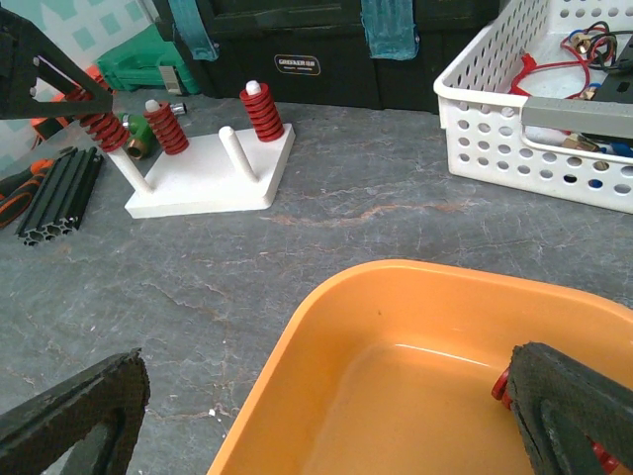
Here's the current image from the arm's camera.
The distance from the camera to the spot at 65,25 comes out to 24.8 inches.
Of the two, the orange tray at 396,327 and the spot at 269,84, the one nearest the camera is the orange tray at 396,327.
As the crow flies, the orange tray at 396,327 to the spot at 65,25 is 28.9 inches.
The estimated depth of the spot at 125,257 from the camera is 13.9 inches.
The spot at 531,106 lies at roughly 8.7 inches from the camera.
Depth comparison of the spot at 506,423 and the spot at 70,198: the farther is the spot at 70,198.
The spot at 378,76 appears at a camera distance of 14.8 inches.
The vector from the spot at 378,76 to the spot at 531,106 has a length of 7.3 inches.
